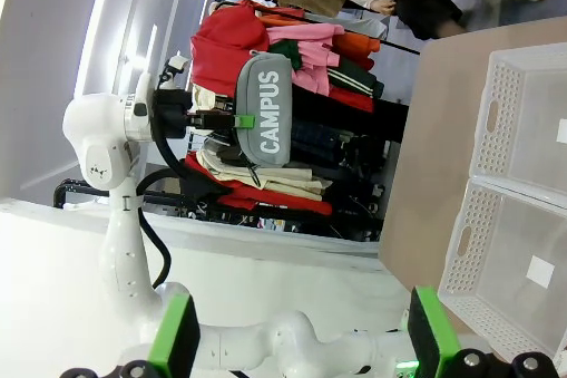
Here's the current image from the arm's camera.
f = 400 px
* **the grey pouch major axis length:** 0.206m
* **the grey pouch width (real):** 0.101m
* **estimated depth of the grey pouch:** 0.711m
